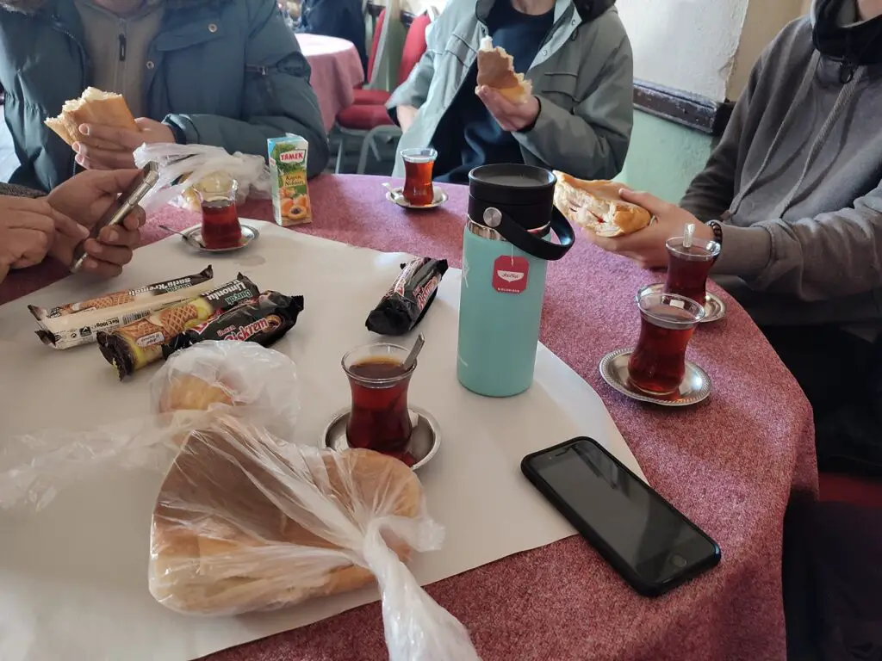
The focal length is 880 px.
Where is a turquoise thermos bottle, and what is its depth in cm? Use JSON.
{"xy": [506, 275], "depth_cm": 67.9}
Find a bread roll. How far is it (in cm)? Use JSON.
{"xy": [255, 531], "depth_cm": 55.2}
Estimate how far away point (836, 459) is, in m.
0.960
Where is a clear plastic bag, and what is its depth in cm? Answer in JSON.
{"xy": [231, 382], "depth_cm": 67.2}
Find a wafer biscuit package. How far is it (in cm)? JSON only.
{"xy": [114, 310], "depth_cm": 81.0}
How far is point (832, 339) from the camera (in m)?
1.068
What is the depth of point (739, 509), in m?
0.629
